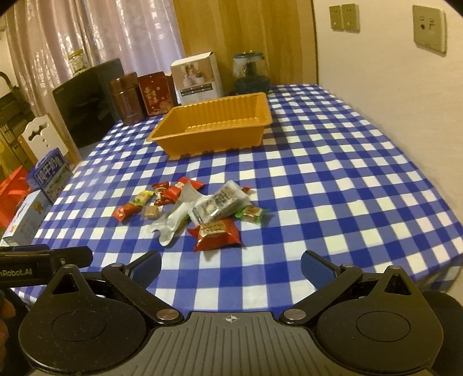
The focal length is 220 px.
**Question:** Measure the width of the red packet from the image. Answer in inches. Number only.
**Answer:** 1.4

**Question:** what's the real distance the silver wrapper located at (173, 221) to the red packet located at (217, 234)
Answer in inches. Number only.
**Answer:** 3.2

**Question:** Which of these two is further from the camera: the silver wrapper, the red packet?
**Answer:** silver wrapper

